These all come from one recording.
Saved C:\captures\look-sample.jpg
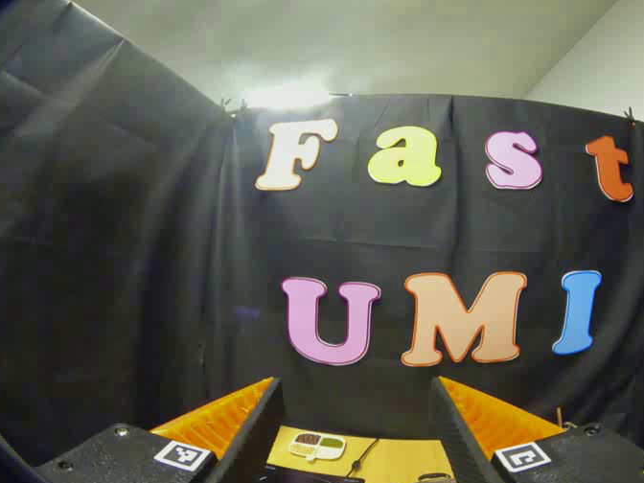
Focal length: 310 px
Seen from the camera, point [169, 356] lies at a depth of 31.4 inches.
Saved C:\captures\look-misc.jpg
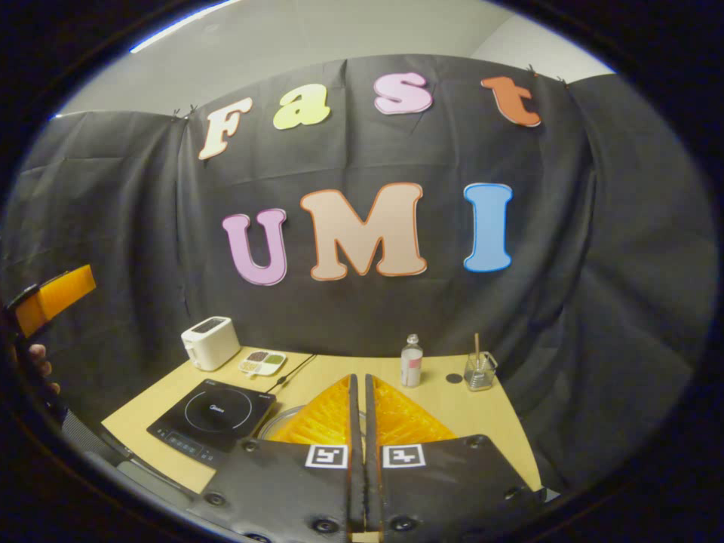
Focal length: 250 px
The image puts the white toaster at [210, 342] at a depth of 27.4 inches.
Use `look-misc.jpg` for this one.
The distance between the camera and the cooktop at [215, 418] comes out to 15.8 inches.
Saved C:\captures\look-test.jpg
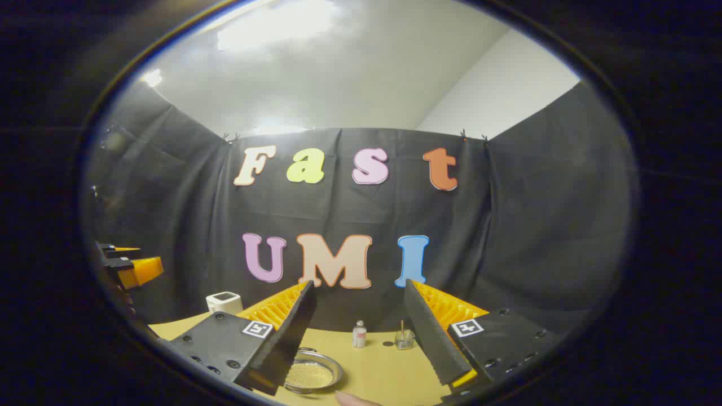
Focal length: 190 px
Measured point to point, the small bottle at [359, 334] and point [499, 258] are 32.4 inches apart.
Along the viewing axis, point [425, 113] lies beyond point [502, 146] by 55.3 inches.
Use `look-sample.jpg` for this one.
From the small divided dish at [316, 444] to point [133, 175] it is 41.0 inches.
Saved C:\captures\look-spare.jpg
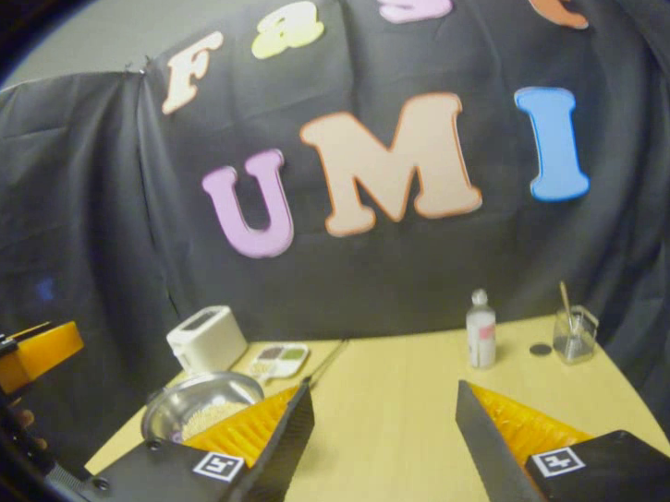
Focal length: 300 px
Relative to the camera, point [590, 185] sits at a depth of 19.5 inches.
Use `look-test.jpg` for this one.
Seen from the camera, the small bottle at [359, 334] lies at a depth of 24.9 inches.
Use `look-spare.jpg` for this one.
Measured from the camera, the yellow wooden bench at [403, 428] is 17.0 inches away.
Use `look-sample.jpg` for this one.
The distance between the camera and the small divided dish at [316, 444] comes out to 28.7 inches.
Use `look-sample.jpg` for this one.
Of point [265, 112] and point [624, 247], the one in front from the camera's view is point [624, 247].
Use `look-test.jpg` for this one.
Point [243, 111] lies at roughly 69.6 inches from the camera.
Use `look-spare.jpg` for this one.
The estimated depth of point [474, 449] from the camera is 3.4 inches.
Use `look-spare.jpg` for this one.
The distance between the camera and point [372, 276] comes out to 28.9 inches.
